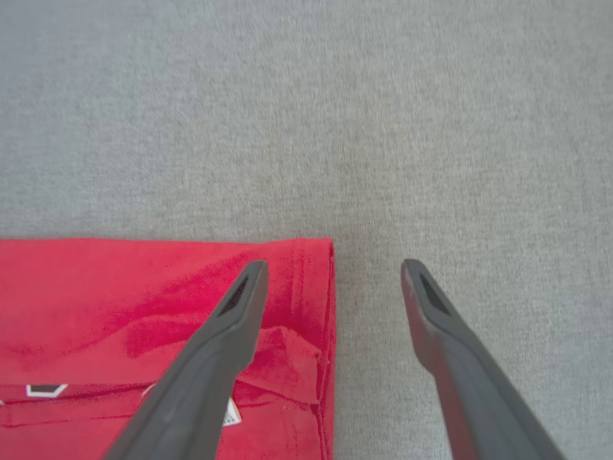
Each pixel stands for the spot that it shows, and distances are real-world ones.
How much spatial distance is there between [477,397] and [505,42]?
0.20 meters

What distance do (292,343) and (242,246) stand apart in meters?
0.05

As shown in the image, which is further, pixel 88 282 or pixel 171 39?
pixel 171 39

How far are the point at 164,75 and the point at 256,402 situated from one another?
18.7 cm

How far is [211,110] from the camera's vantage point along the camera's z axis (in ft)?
0.64

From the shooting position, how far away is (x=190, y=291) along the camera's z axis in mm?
165

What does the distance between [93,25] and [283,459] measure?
27.6 cm

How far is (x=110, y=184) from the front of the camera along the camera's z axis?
0.20 m

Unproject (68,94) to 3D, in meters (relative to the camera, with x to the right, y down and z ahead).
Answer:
(-0.141, -0.081, 0.212)

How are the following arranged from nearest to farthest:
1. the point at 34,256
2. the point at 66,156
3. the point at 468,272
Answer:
the point at 468,272, the point at 34,256, the point at 66,156

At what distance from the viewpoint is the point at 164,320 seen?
0.536 ft

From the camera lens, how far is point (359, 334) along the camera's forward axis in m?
0.17

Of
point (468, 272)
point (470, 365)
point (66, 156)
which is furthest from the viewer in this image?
point (66, 156)

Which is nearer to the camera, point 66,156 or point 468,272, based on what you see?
point 468,272

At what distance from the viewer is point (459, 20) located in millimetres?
188

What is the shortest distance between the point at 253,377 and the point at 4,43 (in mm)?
268

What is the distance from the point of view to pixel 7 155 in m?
0.21

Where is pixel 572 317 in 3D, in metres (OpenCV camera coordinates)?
(0.135, 0.045, 0.155)

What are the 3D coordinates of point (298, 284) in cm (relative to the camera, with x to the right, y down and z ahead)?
(-0.4, 2.5, 15.5)

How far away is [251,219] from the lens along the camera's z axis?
183 mm

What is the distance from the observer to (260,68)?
197 millimetres

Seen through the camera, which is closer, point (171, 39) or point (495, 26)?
point (495, 26)

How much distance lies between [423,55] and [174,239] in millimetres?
172
